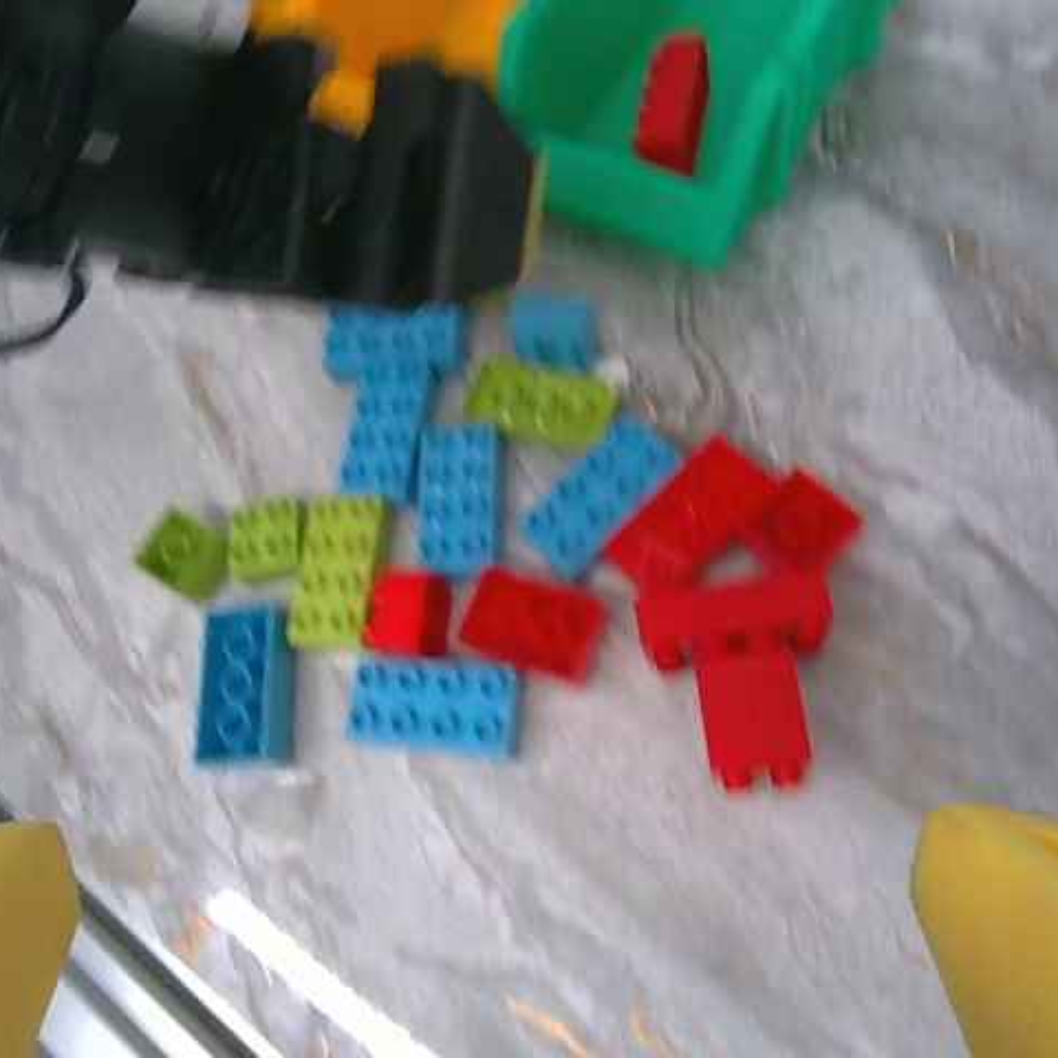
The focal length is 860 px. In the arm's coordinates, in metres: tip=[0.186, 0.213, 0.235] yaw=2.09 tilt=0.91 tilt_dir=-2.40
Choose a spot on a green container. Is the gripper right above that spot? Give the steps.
Green container: at (576, 56)
Going straight down, the gripper lands at: (674, 901)
Gap right in the image: about -0.001 m
Gap up in the image: about 0.354 m
Image right, in the arm's axes = (cos(yaw), sin(yaw)) = (cos(2.09), sin(2.09)) = (-0.496, 0.868)
Image up, in the arm's axes = (-sin(yaw), cos(yaw)) = (-0.868, -0.496)
Move = gap right * image right + gap up * image up = -0.001 * (-0.496, 0.868) + 0.354 * (-0.868, -0.496) = (-0.307, -0.176) m
Goal = tip + move = (0.186, 0.213) + (-0.307, -0.176) = (-0.121, 0.037) m
Length of the move = sqrt((-0.307)^2 + (-0.176)^2) = 0.354 m
Lined up (within 0.02 m)? 0.354 >= 0.02, so no
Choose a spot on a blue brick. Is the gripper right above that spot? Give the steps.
Blue brick: at (452, 706)
Going straight down, the gripper lands at: (674, 901)
Gap right in the image: about -0.071 m
Gap up in the image: about 0.068 m
Image right, in the arm's axes = (cos(yaw), sin(yaw)) = (cos(2.09), sin(2.09)) = (-0.496, 0.868)
Image up, in the arm's axes = (-sin(yaw), cos(yaw)) = (-0.868, -0.496)
Move = gap right * image right + gap up * image up = -0.071 * (-0.496, 0.868) + 0.068 * (-0.868, -0.496) = (-0.024, -0.095) m
Goal = tip + move = (0.186, 0.213) + (-0.024, -0.095) = (0.162, 0.118) m
Length of the move = sqrt((-0.024)^2 + (-0.095)^2) = 0.098 m
Lined up (within 0.02 m)? 0.098 >= 0.02, so no
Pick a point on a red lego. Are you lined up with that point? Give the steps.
Red lego: at (536, 627)
Going straight down, the gripper lands at: (674, 901)
Gap right in the image: about -0.037 m
Gap up in the image: about 0.094 m
Image right, in the arm's axes = (cos(yaw), sin(yaw)) = (cos(2.09), sin(2.09)) = (-0.496, 0.868)
Image up, in the arm's axes = (-sin(yaw), cos(yaw)) = (-0.868, -0.496)
Move = gap right * image right + gap up * image up = -0.037 * (-0.496, 0.868) + 0.094 * (-0.868, -0.496) = (-0.063, -0.079) m
Goal = tip + move = (0.186, 0.213) + (-0.063, -0.079) = (0.123, 0.134) m
Length of the move = sqrt((-0.063)^2 + (-0.079)^2) = 0.101 m
Lined up (within 0.02 m)? 0.101 >= 0.02, so no
